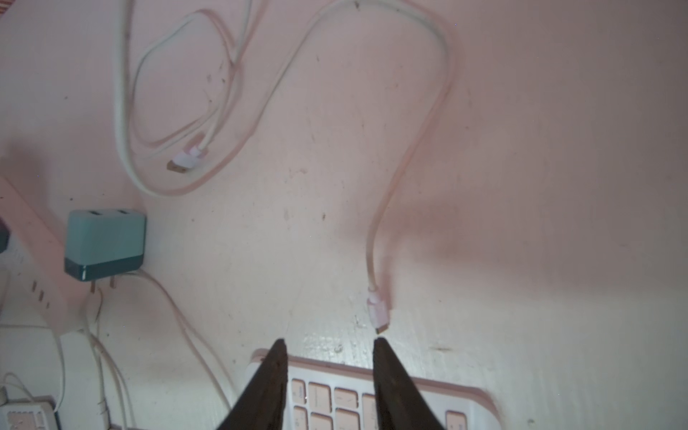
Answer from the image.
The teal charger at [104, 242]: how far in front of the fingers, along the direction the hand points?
8.7 cm more.

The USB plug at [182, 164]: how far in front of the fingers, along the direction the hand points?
11.1 cm more.

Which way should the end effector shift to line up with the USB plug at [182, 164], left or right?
The USB plug at [182, 164]? left.

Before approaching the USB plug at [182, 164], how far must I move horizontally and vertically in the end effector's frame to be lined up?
Move 11.3 cm left and 3.9 cm up.

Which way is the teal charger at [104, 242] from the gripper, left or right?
Left, judging by the image.

